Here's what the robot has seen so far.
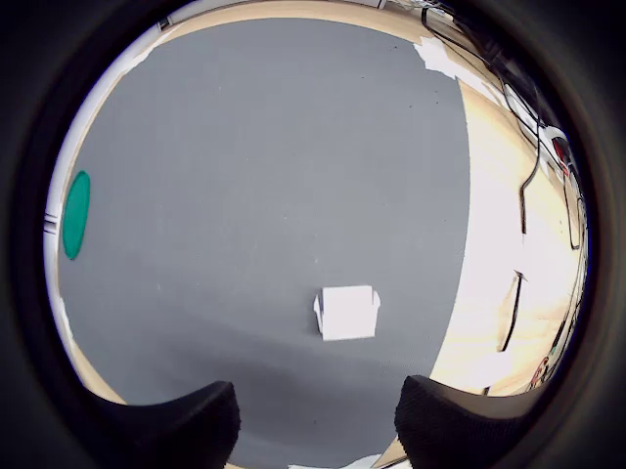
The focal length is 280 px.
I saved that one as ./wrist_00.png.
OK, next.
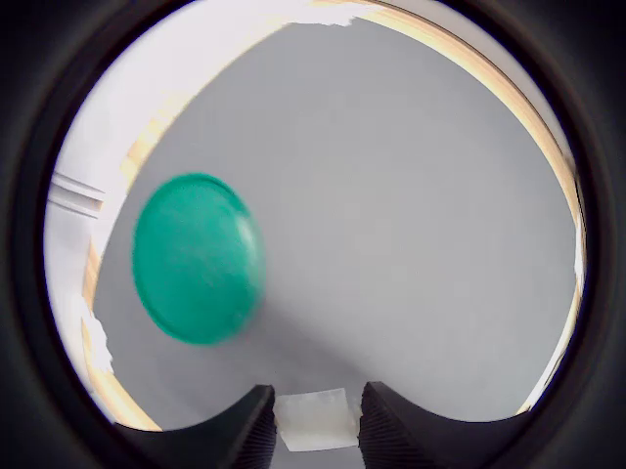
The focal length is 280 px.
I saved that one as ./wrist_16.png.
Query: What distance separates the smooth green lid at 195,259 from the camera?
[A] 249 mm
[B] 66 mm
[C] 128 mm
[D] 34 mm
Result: C
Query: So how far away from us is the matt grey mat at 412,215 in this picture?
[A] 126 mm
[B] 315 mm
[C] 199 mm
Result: A
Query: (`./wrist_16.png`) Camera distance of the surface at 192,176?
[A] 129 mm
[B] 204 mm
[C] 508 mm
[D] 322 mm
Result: A
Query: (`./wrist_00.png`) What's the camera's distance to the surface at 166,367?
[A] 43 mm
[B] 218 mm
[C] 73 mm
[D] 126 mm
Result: D
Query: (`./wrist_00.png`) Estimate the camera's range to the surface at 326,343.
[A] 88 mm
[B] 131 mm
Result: B
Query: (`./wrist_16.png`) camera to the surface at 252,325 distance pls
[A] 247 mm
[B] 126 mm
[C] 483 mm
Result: B
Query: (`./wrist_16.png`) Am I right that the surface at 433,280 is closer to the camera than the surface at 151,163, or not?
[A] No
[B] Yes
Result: B
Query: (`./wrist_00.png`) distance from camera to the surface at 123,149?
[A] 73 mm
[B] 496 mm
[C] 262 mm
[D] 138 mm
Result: D
